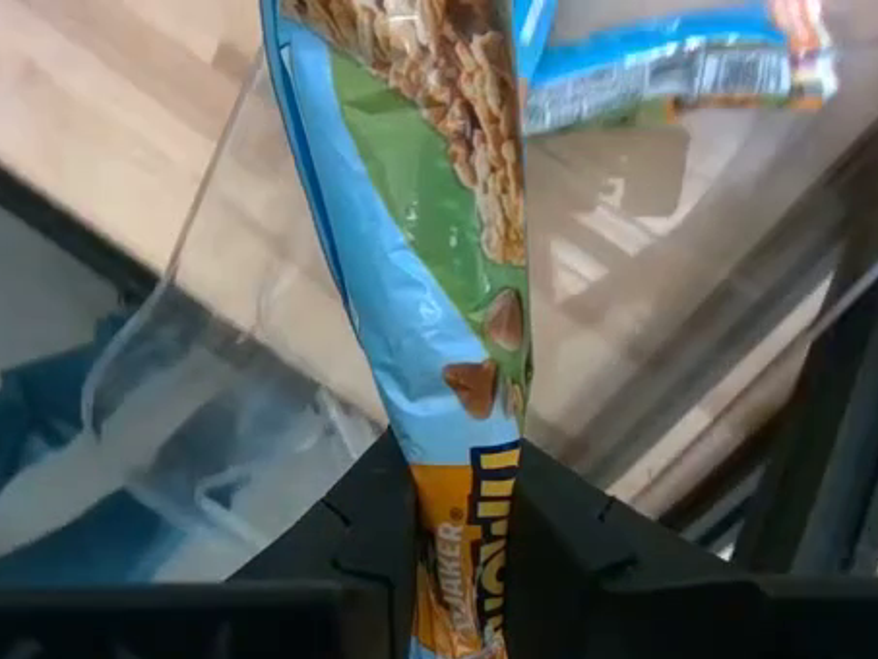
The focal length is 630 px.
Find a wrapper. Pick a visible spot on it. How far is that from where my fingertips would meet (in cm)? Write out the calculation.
Where the fingertips would meet: at (460, 452), depth ≈ 10.9 cm
Wrapper: at (727, 57), depth ≈ 19.4 cm
Ahead = object depth − fingertip depth = 19.4 − 10.9 = 8.5 cm
Right of the fingertips ≈ 9.1 cm
Down from the fingertips ≈ -10.8 cm
Distance = √(ahead² + right² + down²) = √(8.5² + 9.1² + (-10.8)²) = 16.5 cm
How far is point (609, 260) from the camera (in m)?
0.254
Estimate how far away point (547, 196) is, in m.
0.250
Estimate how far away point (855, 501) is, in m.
0.143
